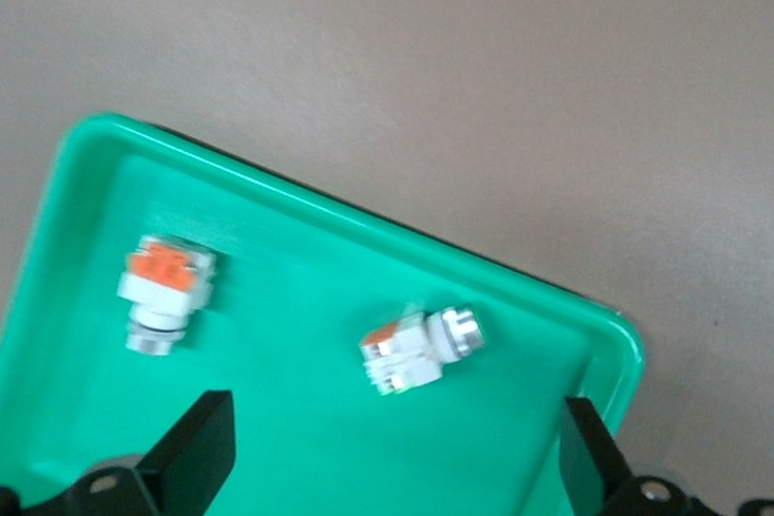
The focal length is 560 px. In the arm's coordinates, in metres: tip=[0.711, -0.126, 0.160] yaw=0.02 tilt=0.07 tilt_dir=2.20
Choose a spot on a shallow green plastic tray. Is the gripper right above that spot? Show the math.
Shallow green plastic tray: pixel (99, 148)
Where the gripper would land: (422, 332)
Offset right in the image ≈ -0.179 m
Offset up in the image ≈ 0.101 m
Image right, in the arm's axes = (cos(yaw), sin(yaw)) = (cos(0.02), sin(0.02)) = (1.000, 0.020)
Image up, in the arm's axes = (-sin(yaw), cos(yaw)) = (-0.020, 1.000)
Move = offset right × image right + offset up × image up = -0.179 × (1.000, 0.020) + 0.101 × (-0.020, 1.000) = (-0.181, 0.097) m
Target = tip + move = (0.711, -0.126) + (-0.181, 0.097) = (0.530, -0.029) m
Length of the move = √((-0.181)² + 0.097²) = 0.205 m
Lined up (within 0.02 m)? 0.205 ≥ 0.02, so no
